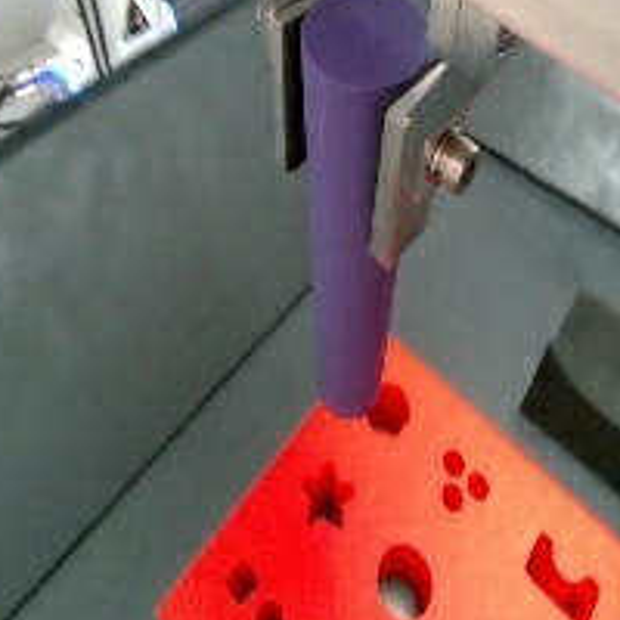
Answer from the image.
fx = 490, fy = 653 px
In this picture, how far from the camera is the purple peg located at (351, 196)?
6.1 in

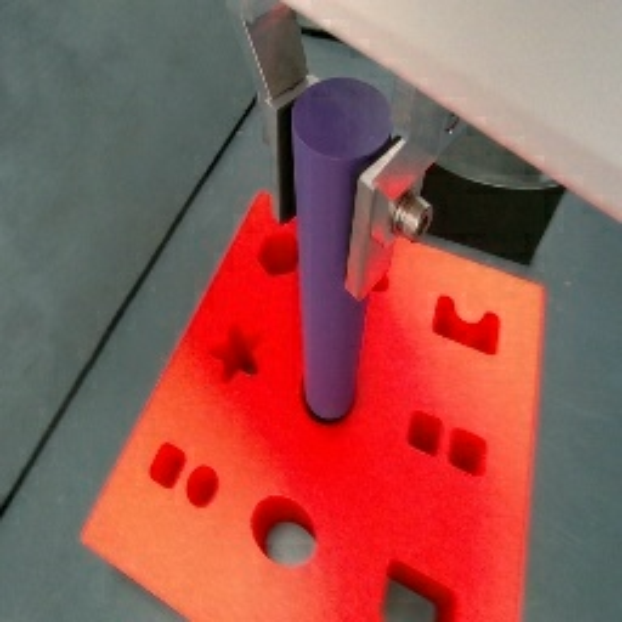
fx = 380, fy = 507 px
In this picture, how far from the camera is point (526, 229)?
12.5 in

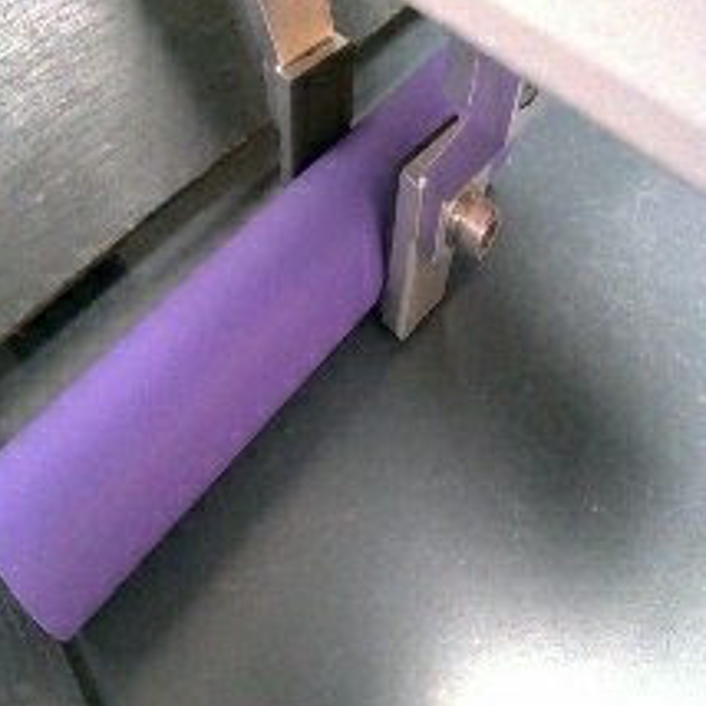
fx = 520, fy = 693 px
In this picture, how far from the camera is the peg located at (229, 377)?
4.9 in

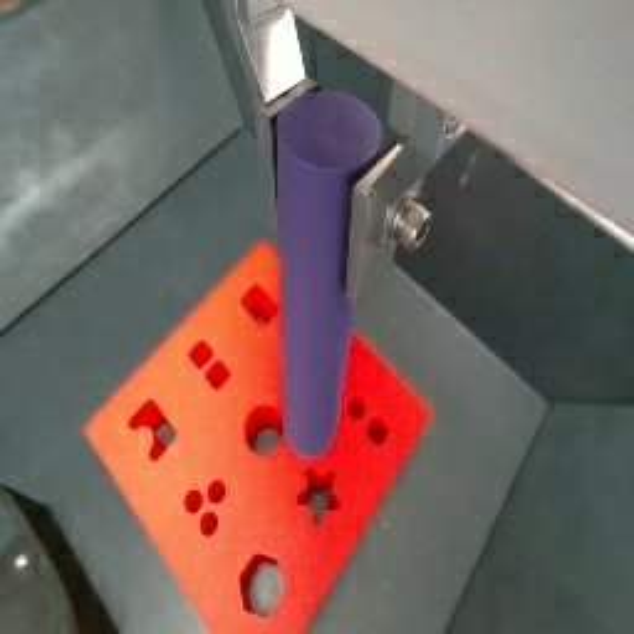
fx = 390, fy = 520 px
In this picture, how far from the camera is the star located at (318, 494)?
14.6 in

